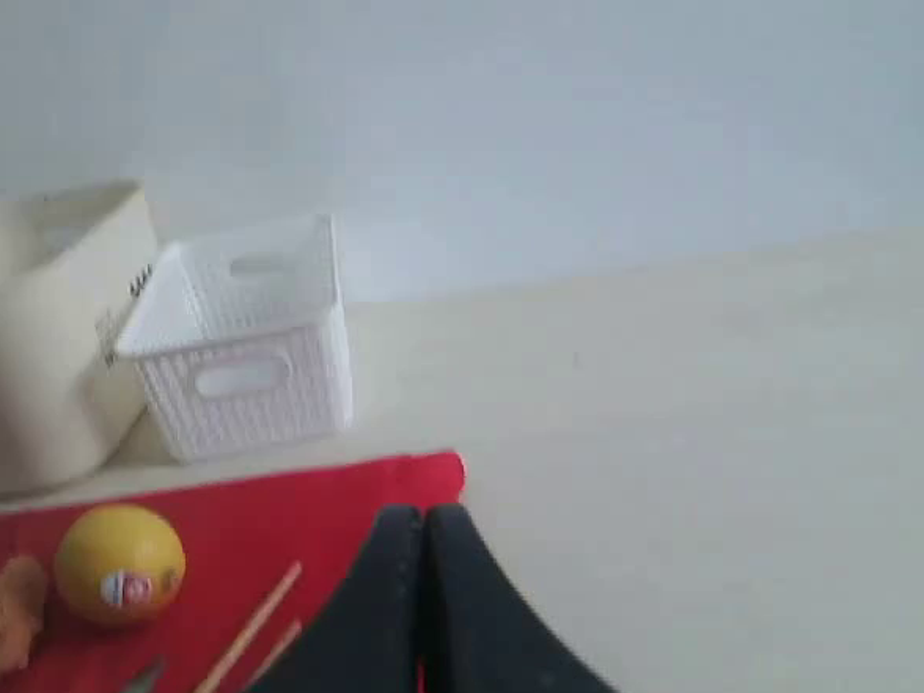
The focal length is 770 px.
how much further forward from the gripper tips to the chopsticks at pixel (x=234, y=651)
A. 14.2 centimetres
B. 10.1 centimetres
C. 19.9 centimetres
C.
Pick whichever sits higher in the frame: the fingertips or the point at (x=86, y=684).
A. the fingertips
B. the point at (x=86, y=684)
A.
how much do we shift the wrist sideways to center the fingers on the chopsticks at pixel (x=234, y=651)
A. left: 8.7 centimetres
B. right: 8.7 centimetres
A.
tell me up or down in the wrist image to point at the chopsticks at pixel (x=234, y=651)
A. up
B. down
B.
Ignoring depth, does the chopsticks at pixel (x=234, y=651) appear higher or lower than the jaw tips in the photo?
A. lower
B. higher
A.
